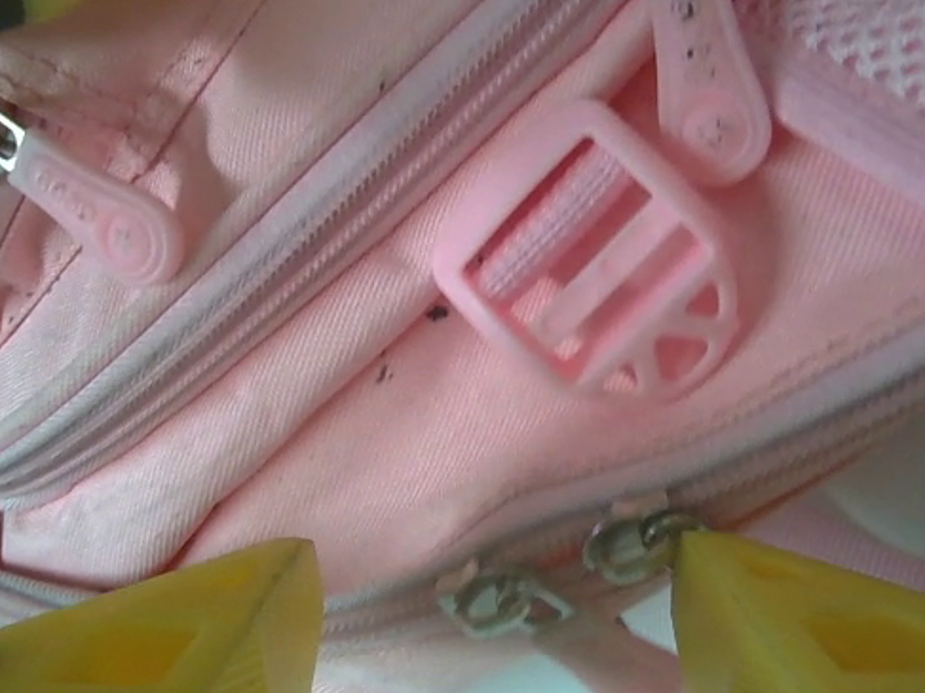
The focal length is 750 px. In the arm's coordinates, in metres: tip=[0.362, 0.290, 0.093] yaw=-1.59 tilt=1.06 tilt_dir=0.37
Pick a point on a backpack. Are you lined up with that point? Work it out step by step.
Backpack: pixel (348, 405)
Going straight down, the gripper lands at: (549, 584)
Offset right in the picture ≈ -0.025 m
Offset up in the picture ≈ 0.027 m
Picture right, in the arm's axes = (cos(yaw), sin(yaw)) = (cos(-1.59), sin(-1.59)) = (-0.019, -1.000)
Picture up, in the arm's axes = (-sin(yaw), cos(yaw)) = (1.000, -0.019)
Move = offset right * picture right + offset up * picture up = -0.025 * (-0.019, -1.000) + 0.027 * (1.000, -0.019) = (0.027, 0.024) m
New position = tip + move = (0.362, 0.290) + (0.027, 0.024) = (0.389, 0.314) m
Distance to move = sqrt(0.027^2 + 0.024^2) = 0.036 m
Lined up (within 0.02 m)? 0.036 >= 0.02, so no
